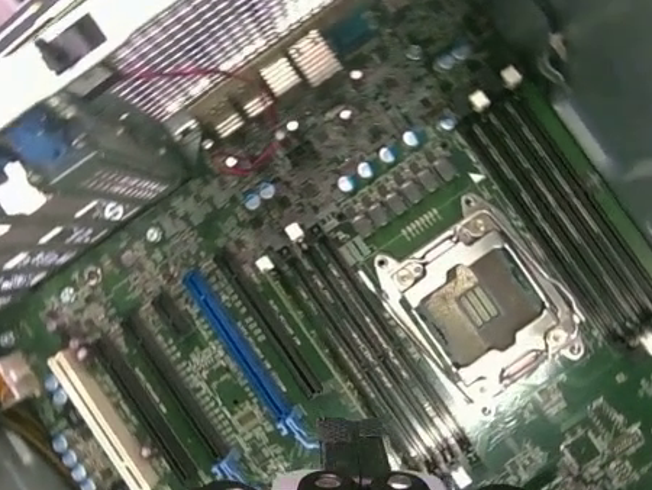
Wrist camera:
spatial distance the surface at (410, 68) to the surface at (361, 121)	38 millimeters
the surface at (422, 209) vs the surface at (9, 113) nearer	the surface at (9, 113)
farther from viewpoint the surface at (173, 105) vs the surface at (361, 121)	the surface at (361, 121)
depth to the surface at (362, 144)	304 millimeters
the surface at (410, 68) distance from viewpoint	303 millimeters
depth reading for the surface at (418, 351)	302 millimeters
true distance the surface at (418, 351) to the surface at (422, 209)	75 millimeters
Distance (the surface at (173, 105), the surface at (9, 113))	109 millimeters
